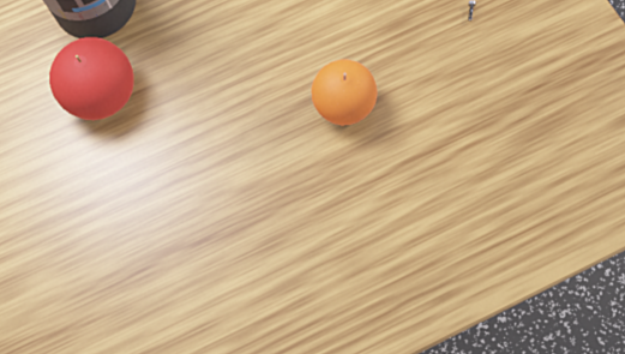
is the camera less than 0.4 meters away from the point at (55, 250)
no
distance the point at (326, 105) and the point at (238, 245)
Tell me briefly.
About 0.153 meters, straight-line.
Looking at this photo, what's the depth of the point at (238, 205)? Tell me briefly.
It's 0.704 meters away.
Depth of the point at (66, 47) from the viewer? Tell me briefly.
Around 0.688 meters.
Is it more than 1 meter from the camera to the point at (504, 292)?
no
Does the point at (343, 61) fall at a range of less than 0.32 meters from the camera?
no
Quick one: depth of the point at (238, 245)? Tell me briefly.
Around 0.692 meters.
Tell me the distance between the camera and the point at (326, 105). Tell me briefly.
The depth is 0.686 meters.
